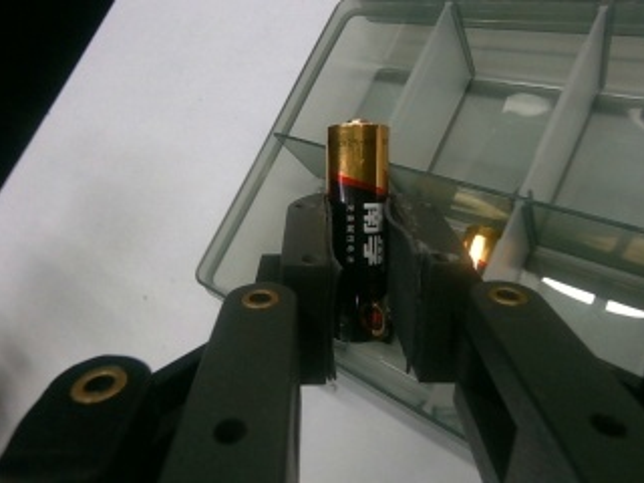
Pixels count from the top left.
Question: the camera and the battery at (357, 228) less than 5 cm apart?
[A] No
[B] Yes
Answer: A

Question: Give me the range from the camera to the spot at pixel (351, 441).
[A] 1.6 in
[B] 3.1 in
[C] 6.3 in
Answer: C

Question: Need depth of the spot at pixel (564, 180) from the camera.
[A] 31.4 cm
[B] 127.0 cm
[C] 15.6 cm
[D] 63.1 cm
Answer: C

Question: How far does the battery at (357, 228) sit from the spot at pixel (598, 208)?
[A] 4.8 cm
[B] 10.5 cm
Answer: B

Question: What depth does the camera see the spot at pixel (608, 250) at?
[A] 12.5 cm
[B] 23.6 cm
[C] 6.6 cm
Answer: A

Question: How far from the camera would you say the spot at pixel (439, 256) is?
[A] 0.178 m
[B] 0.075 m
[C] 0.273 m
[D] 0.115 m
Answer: B

